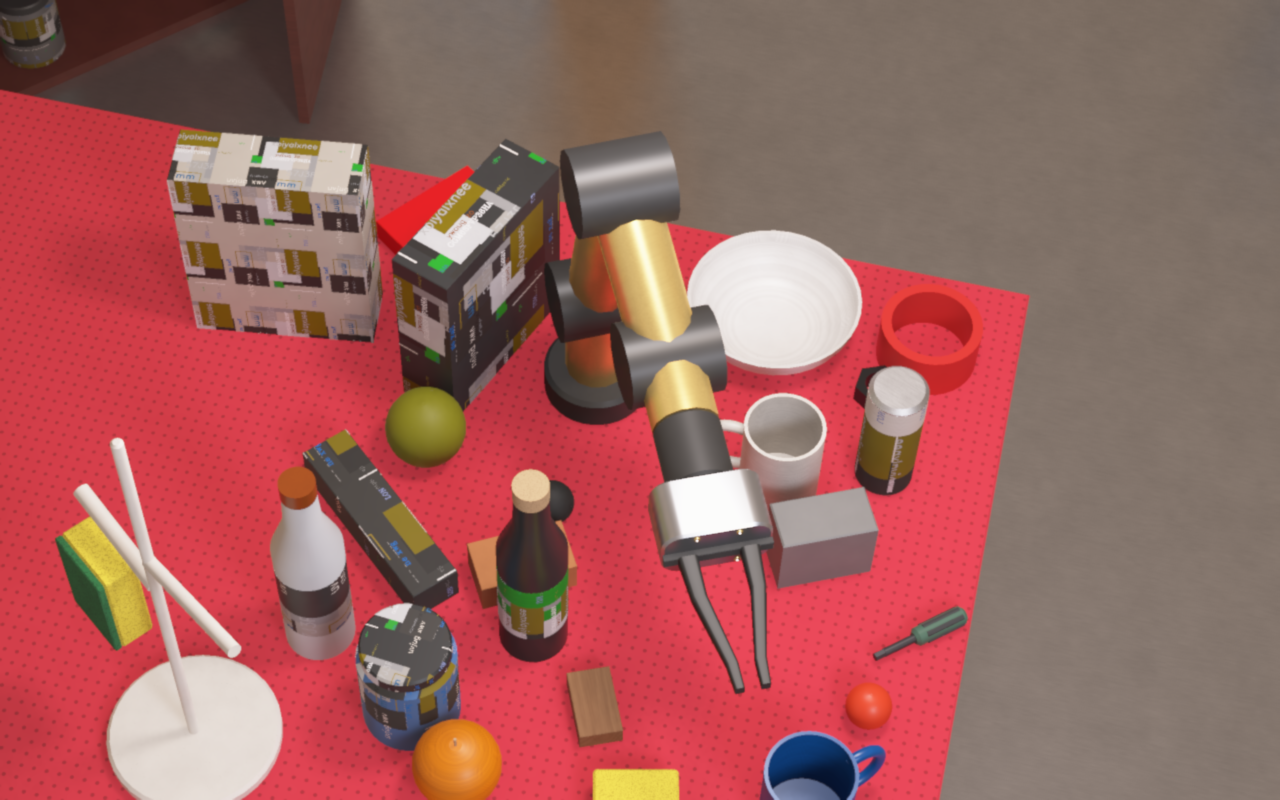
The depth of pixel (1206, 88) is 10.8 ft.
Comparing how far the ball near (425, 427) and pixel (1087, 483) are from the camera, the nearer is the ball near (425, 427).
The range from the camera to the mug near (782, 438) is 7.0 ft.
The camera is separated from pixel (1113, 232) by 10.3 ft.
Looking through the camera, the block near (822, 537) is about 6.7 ft away.
